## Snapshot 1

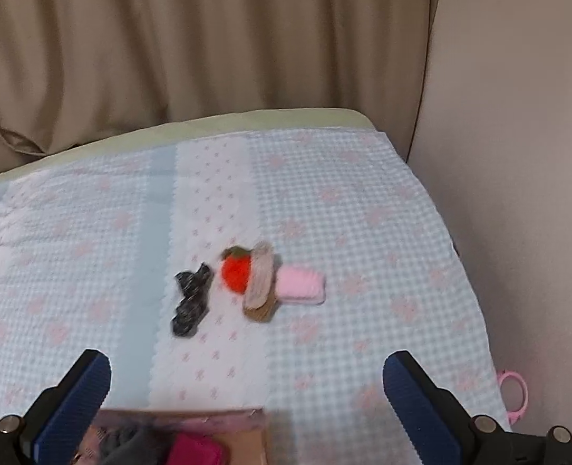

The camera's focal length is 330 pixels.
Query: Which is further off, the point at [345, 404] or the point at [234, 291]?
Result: point at [234, 291]
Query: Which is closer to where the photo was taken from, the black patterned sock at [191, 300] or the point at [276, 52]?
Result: black patterned sock at [191, 300]
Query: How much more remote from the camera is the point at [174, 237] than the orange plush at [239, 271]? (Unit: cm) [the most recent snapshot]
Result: 9.4
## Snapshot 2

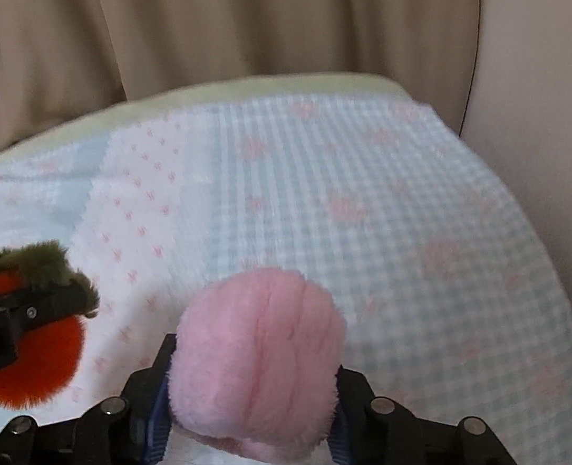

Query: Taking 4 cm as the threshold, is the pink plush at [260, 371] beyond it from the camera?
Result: yes
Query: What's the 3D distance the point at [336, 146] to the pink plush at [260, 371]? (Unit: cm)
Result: 36.0
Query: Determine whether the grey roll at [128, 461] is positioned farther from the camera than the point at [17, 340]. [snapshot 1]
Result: no
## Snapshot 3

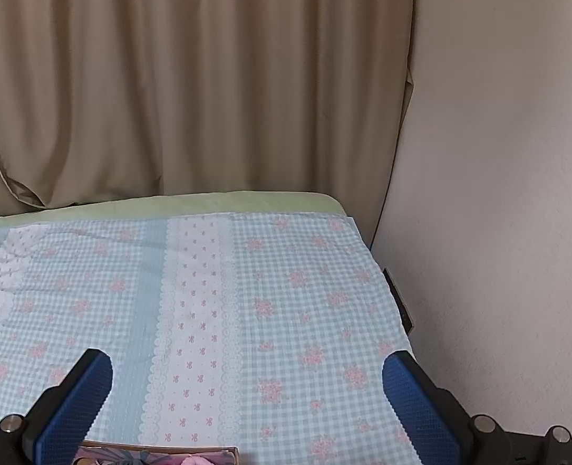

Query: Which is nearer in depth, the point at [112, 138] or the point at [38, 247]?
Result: point at [38, 247]
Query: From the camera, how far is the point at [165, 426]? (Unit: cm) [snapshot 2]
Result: 7.3
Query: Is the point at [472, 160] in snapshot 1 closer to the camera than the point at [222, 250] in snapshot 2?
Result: no
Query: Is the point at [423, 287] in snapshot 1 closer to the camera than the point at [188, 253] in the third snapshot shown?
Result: yes
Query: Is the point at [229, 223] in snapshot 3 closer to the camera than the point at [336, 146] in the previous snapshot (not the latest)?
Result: no
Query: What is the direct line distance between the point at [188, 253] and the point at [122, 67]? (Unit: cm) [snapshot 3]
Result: 56.1
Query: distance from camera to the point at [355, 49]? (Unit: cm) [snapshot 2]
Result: 62.9
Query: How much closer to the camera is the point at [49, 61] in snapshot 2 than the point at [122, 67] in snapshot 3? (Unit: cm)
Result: 25.4
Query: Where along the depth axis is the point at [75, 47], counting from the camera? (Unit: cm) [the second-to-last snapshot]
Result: 49.2
